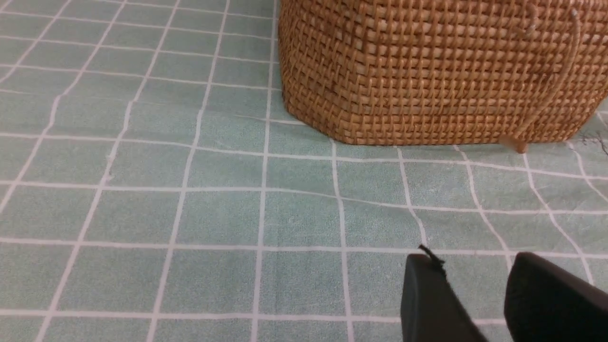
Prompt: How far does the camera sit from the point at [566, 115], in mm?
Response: About 309 mm from the camera.

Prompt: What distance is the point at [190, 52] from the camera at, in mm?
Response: 363 mm or so.

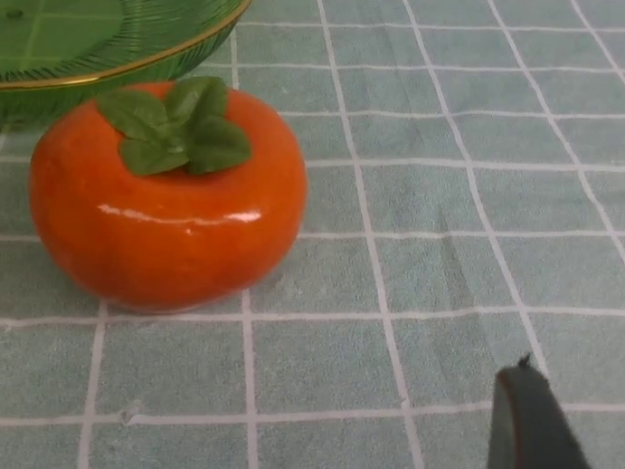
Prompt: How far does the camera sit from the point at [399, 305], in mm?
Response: About 287 mm from the camera.

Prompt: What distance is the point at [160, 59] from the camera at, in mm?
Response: 322 mm or so.

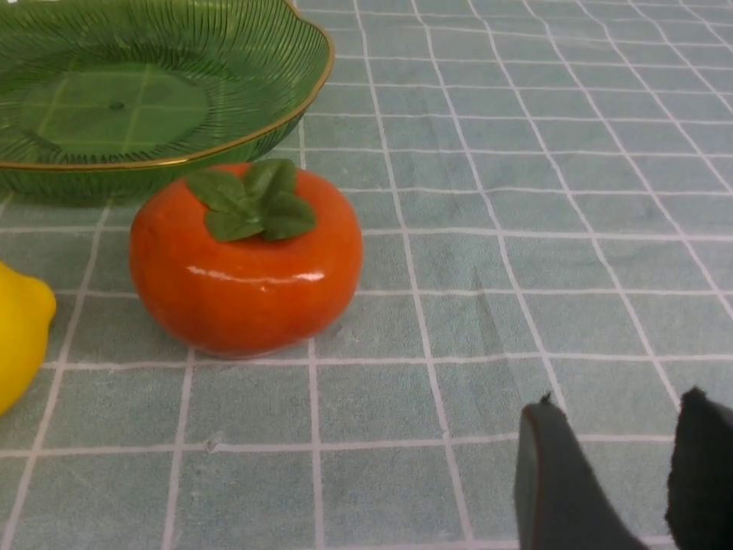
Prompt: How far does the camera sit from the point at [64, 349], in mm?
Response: About 269 mm from the camera.

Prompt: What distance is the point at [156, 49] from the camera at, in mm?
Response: 457 mm or so.

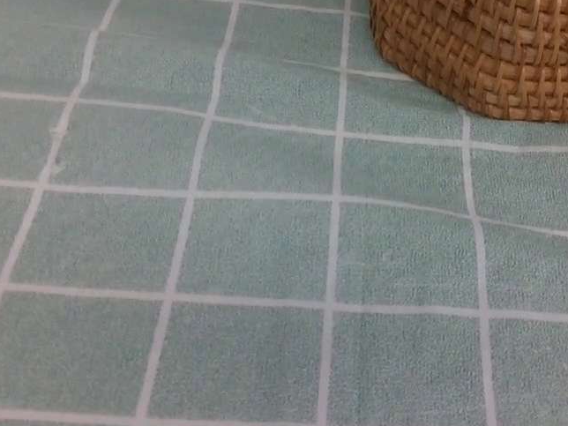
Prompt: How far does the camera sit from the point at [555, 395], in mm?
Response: About 217 mm from the camera.

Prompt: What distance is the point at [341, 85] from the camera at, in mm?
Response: 304 mm or so.

